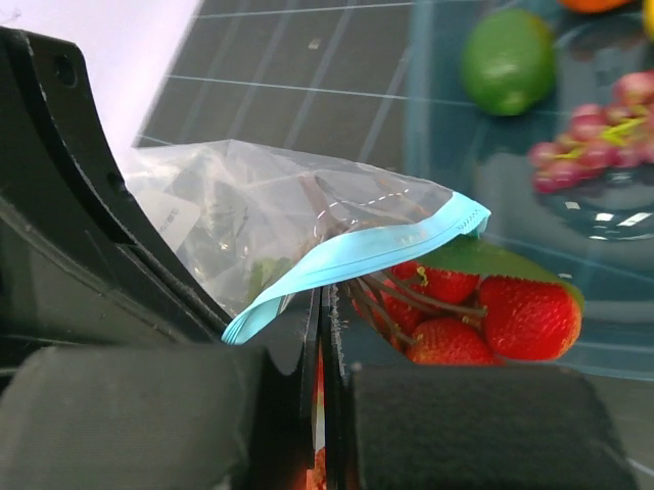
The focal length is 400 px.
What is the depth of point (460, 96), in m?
0.361
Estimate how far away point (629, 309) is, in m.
0.255
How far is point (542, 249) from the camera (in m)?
0.292
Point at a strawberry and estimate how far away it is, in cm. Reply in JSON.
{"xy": [532, 321], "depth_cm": 16.3}
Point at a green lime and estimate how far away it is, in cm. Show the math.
Pixel: (509, 60)
Endpoints: (462, 62), (555, 62)
Size in the image = 555 − 462 = 93 px
Real size ≈ 6.5 cm
Depth = focal length × real size / size in the image = 400 × 6.5 / 93 = 28.0 cm
